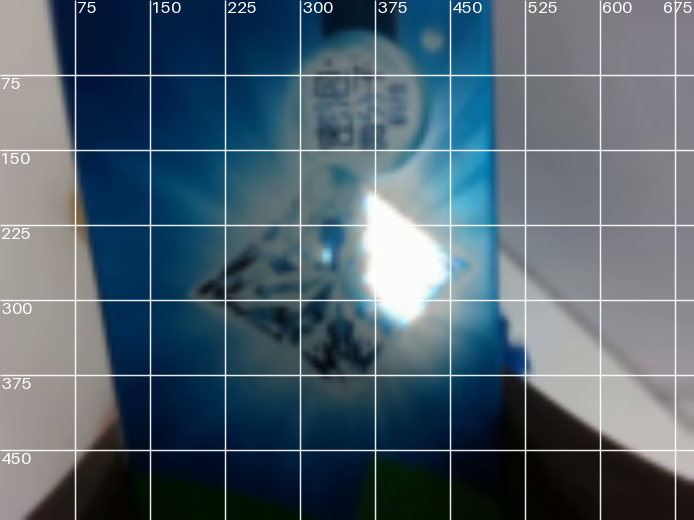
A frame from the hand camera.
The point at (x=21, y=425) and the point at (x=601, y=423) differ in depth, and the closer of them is the point at (x=21, y=425).
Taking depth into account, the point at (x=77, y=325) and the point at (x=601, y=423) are 37 cm apart.
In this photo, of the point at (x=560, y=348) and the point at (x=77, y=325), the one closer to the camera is the point at (x=77, y=325).
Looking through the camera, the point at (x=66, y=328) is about 41 cm away.
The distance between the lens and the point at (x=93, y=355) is 40 cm.
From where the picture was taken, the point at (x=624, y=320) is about 49 cm away.
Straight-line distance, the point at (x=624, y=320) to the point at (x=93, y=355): 37 cm.
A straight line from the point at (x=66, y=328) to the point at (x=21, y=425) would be 6 cm long.
